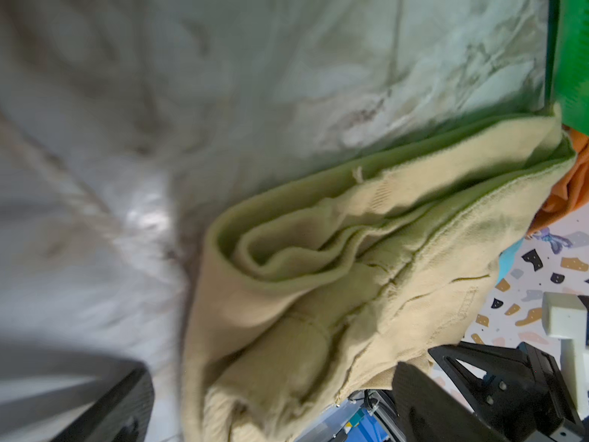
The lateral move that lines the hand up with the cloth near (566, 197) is 36.7 cm right.
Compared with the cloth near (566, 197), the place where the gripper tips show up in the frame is lower.
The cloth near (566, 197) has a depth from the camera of 31.5 cm.
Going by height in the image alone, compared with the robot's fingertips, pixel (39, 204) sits higher.
